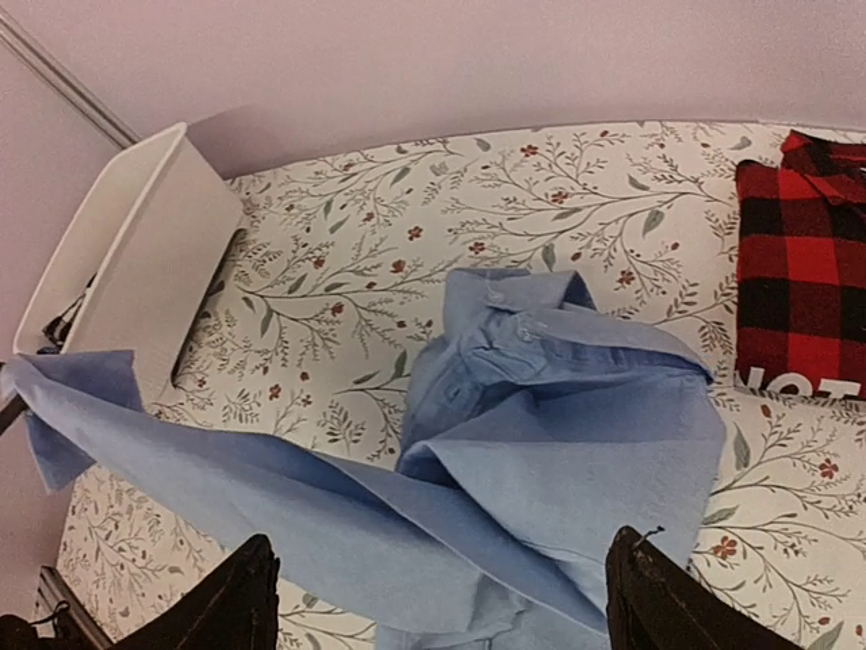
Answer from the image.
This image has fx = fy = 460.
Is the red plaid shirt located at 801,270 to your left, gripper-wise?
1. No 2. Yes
1
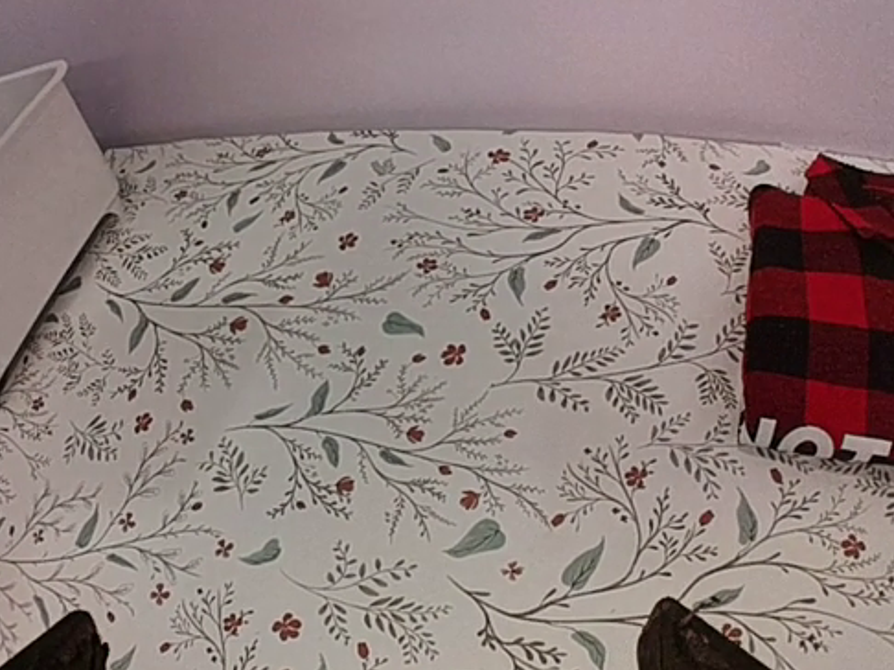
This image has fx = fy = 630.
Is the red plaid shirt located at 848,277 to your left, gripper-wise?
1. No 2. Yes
1
